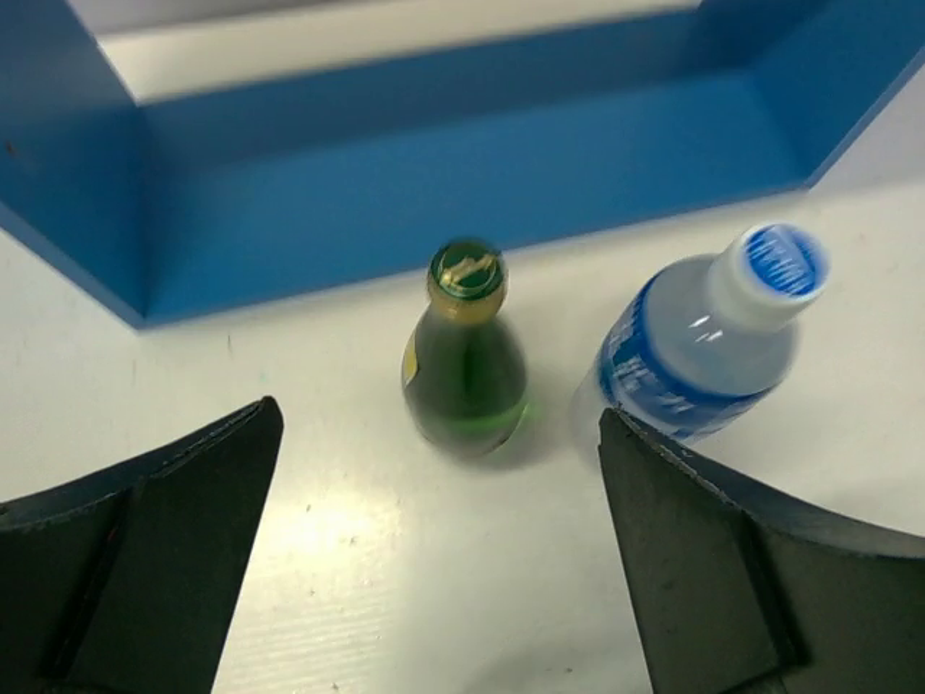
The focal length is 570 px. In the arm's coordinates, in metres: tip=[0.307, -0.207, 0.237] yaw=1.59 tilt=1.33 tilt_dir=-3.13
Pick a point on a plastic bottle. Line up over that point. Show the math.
Plastic bottle: pixel (701, 346)
Spot straight below the gripper: (435, 533)
Offset right in the picture ≈ 0.092 m
Offset up in the picture ≈ 0.040 m
Picture right, in the arm's axes = (cos(yaw), sin(yaw)) = (cos(1.59), sin(1.59)) = (-0.019, 1.000)
Picture up, in the arm's axes = (-sin(yaw), cos(yaw)) = (-1.000, -0.019)
Move = offset right × picture right + offset up × picture up = 0.092 × (-0.019, 1.000) + 0.040 × (-1.000, -0.019) = (-0.042, 0.091) m
New position = tip + move = (0.307, -0.207) + (-0.042, 0.091) = (0.265, -0.116) m
Distance to move = √((-0.042)² + 0.091²) = 0.100 m
Lined up already (within 0.02 m)? 0.100 ≥ 0.02, so no
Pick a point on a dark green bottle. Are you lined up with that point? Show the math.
Dark green bottle: pixel (464, 372)
Spot straight below the gripper: (435, 533)
Offset right in the picture ≈ 0.010 m
Offset up in the picture ≈ 0.047 m
Picture right, in the arm's axes = (cos(yaw), sin(yaw)) = (cos(1.59), sin(1.59)) = (-0.019, 1.000)
Picture up, in the arm's axes = (-sin(yaw), cos(yaw)) = (-1.000, -0.019)
Move = offset right × picture right + offset up × picture up = 0.010 × (-0.019, 1.000) + 0.047 × (-1.000, -0.019) = (-0.047, 0.009) m
New position = tip + move = (0.307, -0.207) + (-0.047, 0.009) = (0.260, -0.198) m
Distance to move = √((-0.047)² + 0.009²) = 0.048 m
Lined up (within 0.02 m)? 0.048 ≥ 0.02, so no
